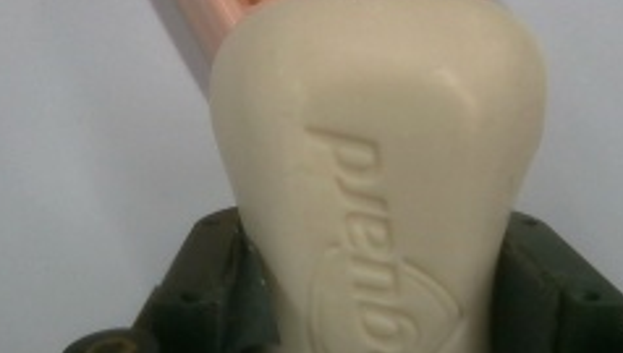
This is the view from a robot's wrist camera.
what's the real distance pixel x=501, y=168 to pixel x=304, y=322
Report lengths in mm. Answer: 36 mm
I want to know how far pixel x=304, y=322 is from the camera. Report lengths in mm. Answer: 82 mm
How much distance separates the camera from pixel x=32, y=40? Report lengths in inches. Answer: 7.2 in
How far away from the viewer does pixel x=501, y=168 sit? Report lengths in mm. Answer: 82 mm
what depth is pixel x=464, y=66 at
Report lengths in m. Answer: 0.077 m
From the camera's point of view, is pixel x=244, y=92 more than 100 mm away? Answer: nope
